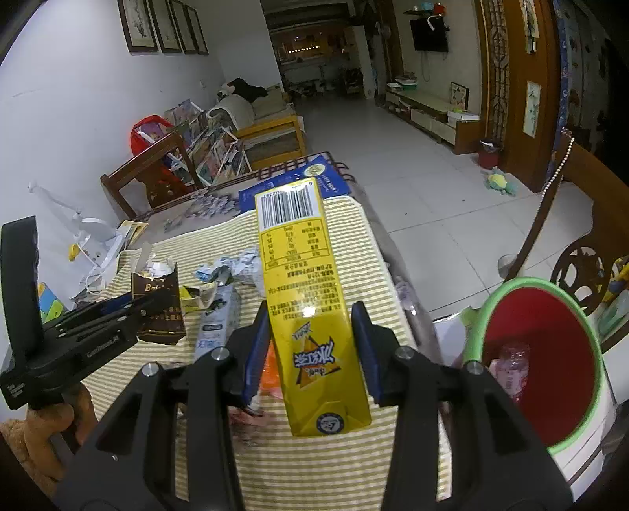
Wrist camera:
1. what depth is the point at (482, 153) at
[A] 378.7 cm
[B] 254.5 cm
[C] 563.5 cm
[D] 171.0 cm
[D] 171.0 cm
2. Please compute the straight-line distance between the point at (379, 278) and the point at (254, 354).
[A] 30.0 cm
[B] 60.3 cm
[A] 30.0 cm
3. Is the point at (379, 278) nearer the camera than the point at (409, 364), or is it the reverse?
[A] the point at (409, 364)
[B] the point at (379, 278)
[A] the point at (409, 364)
